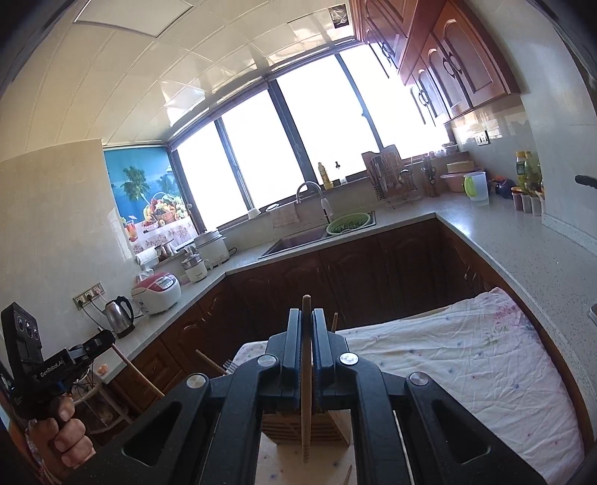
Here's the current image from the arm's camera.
Distance from camera: which is greater, point column 403, row 258 or point column 267, row 320?
Answer:
point column 267, row 320
Please identify which of point column 270, row 209 and point column 272, row 357 is nearest the camera.
Answer:
point column 272, row 357
Which is the more distant of point column 432, row 215 and point column 361, row 319?
Answer:
point column 361, row 319
Could you estimate how far point column 180, row 249 is from the camera (feet)?
Answer:
6.4 feet
Distance, point column 270, row 209 to point column 180, row 249 (feet)?
Answer:
3.1 feet
For the log: distance between point column 432, row 215 and point column 403, row 258 (feet)?
Answer:
1.0 feet
Point column 267, row 320 from point column 272, row 357, distance (feet)?
Answer:
5.4 feet
